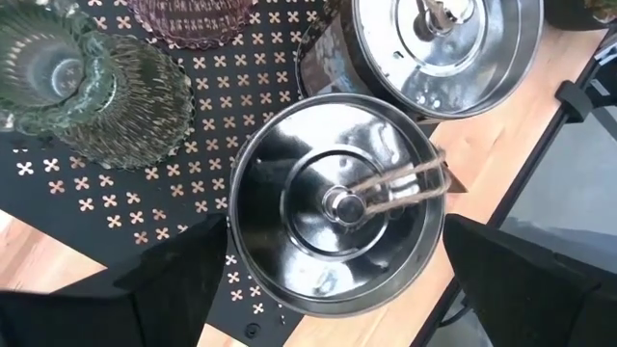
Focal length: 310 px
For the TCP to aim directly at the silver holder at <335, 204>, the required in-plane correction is 0 cm to the left and 1 cm up.
